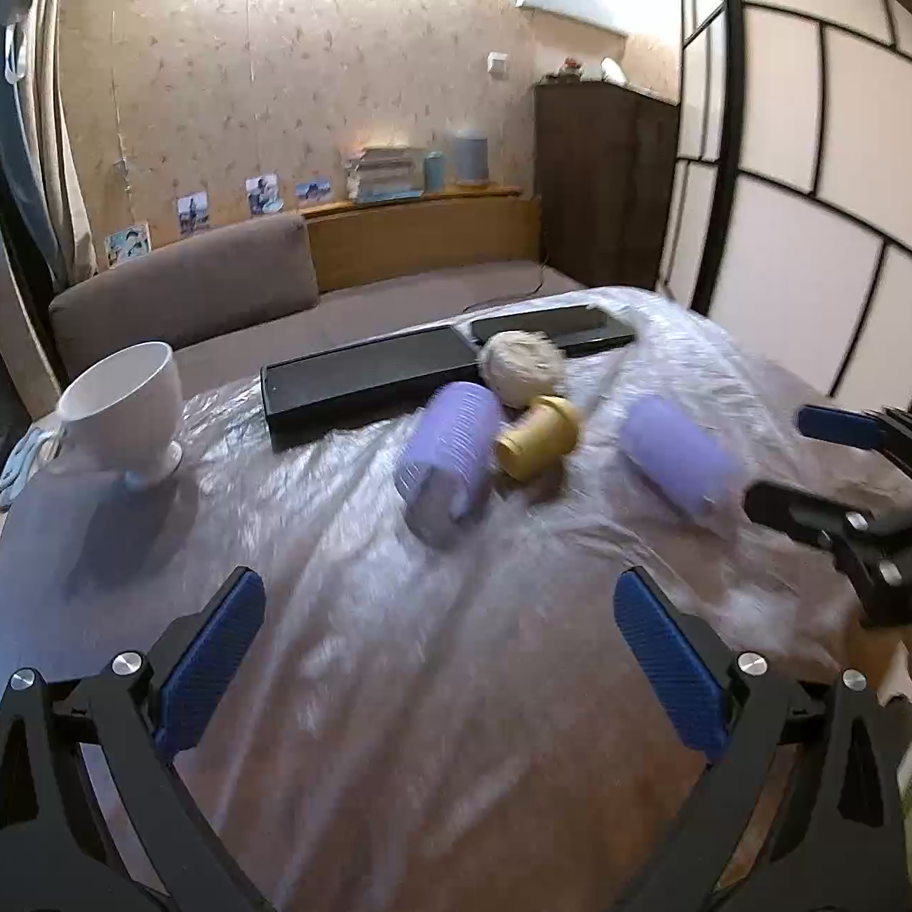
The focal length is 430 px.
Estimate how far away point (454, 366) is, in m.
0.29
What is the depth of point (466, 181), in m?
1.54
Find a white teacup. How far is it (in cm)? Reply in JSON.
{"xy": [123, 410], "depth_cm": 18.8}
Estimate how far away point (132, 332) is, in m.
1.09
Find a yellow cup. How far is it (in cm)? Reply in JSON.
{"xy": [547, 432], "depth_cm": 22.1}
